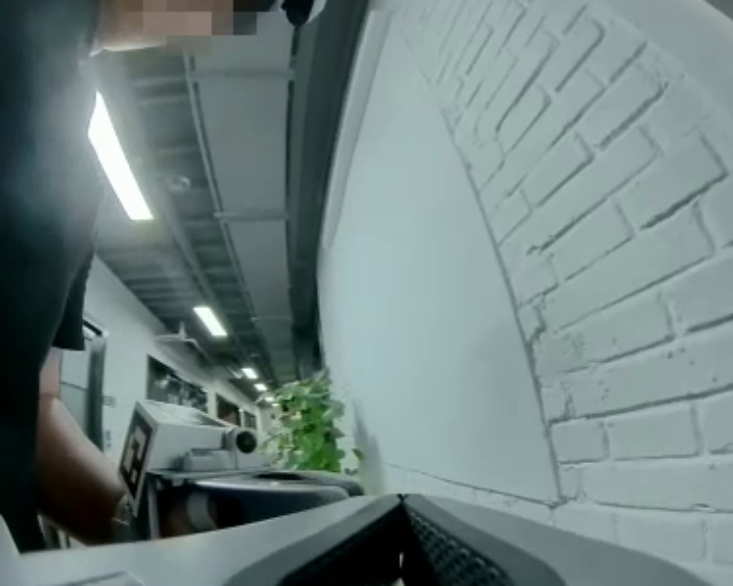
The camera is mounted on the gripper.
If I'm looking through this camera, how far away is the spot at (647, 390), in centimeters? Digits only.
23.3
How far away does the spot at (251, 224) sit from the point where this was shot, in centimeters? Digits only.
258.6
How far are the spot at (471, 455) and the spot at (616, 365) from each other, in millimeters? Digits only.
424
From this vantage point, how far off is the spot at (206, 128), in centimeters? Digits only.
178.3
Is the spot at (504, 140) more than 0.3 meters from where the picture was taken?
Yes.
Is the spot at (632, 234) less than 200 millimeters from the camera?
No.
